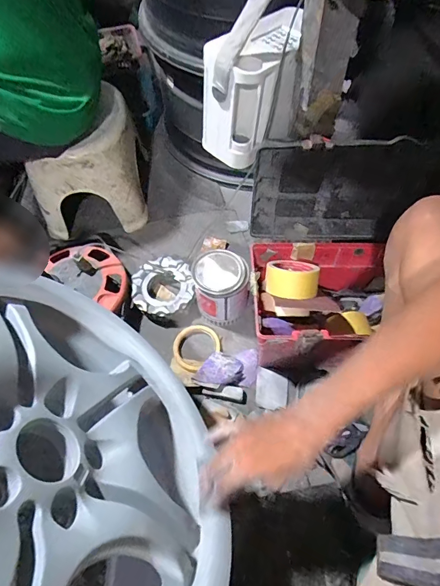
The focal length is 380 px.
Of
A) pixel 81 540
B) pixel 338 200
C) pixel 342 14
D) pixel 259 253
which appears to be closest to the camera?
pixel 81 540

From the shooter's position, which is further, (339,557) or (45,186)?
(45,186)

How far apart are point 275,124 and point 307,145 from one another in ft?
0.295

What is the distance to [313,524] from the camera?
587 millimetres

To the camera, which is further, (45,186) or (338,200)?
(45,186)

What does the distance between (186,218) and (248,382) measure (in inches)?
16.53

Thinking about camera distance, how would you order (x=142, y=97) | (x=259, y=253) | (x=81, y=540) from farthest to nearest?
(x=142, y=97) > (x=259, y=253) > (x=81, y=540)

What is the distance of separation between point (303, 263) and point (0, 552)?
0.584 metres

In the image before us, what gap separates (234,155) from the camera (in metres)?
0.574

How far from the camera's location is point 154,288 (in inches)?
32.02

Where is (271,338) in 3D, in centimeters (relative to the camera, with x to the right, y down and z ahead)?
(8.2, 7.2, 59.9)

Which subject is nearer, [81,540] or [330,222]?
[81,540]

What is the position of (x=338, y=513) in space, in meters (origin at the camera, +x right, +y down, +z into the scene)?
(0.187, 0.347, 0.601)

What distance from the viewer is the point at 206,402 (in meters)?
0.696

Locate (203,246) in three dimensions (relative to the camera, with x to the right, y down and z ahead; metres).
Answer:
(-0.036, -0.106, 0.853)

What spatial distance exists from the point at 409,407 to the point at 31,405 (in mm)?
454

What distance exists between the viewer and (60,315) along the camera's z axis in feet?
1.794

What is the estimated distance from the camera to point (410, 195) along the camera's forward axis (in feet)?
1.973

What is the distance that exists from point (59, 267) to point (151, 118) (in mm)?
512

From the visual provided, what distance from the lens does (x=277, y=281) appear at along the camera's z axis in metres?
0.657

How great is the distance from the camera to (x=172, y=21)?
689 mm

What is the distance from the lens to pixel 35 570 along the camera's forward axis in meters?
0.311

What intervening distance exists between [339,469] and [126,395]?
0.354m
